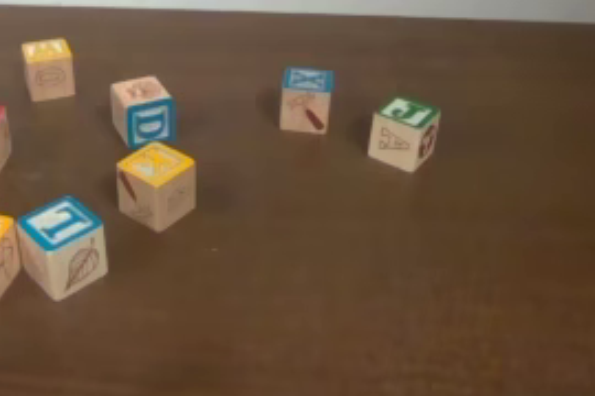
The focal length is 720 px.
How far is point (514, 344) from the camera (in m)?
0.317
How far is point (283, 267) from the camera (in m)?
0.357
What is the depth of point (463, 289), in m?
0.346
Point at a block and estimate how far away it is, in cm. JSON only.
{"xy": [60, 229], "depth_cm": 33.1}
